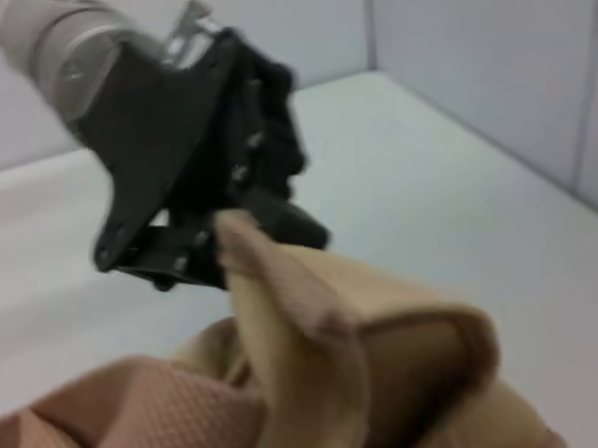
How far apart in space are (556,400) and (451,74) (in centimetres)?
43.6

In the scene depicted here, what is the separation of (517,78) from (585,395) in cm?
34.3

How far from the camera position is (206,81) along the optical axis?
0.612 feet

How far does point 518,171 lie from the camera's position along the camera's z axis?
0.680 meters

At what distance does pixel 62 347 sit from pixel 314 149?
366 millimetres

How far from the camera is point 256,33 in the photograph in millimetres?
835

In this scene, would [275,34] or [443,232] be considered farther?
[275,34]

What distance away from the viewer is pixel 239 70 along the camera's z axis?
7.14 inches

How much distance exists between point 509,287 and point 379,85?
0.428 m

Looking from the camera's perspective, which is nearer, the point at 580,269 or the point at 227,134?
the point at 227,134

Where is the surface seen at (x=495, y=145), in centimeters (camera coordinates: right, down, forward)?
(22.8, -9.1, 72.6)

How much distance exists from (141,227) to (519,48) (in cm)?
55.3

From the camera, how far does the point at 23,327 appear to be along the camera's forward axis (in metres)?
0.565

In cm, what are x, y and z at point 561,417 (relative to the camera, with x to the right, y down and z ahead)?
(18.2, 13.5, 43.9)

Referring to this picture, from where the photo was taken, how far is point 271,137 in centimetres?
17.2

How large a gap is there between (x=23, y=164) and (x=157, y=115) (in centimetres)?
67.0

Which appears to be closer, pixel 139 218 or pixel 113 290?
pixel 139 218

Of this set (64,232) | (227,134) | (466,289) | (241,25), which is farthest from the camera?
(241,25)

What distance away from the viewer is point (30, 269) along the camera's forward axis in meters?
0.630

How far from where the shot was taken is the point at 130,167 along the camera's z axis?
204 millimetres

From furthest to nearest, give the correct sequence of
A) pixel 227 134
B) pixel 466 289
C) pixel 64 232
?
1. pixel 64 232
2. pixel 466 289
3. pixel 227 134

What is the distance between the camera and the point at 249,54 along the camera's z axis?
18.3 centimetres

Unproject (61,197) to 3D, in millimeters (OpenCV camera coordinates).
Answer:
(-271, -30, 730)
